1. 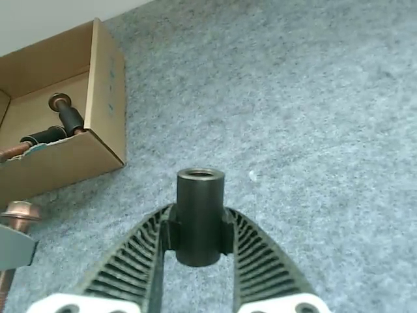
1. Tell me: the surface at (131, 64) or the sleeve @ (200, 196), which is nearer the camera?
The sleeve @ (200, 196)
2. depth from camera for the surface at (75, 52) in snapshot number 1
~31.1 cm
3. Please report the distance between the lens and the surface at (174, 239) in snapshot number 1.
~11.2 cm
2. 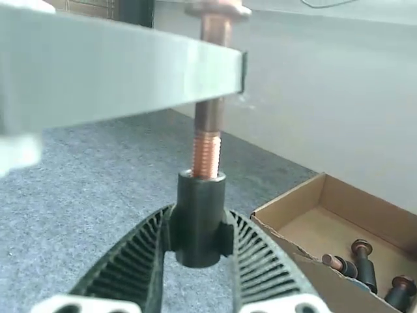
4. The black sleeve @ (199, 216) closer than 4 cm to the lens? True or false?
False
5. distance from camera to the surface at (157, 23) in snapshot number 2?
~72.3 cm
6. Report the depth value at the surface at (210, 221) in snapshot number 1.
~11.1 cm
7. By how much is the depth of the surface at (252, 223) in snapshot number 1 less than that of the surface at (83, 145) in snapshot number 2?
40.3 cm
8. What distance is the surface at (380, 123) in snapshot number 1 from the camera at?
~19.8 cm
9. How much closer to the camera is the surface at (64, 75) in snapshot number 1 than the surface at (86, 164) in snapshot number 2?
12.0 cm
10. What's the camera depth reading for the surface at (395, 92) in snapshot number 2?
~40.2 cm
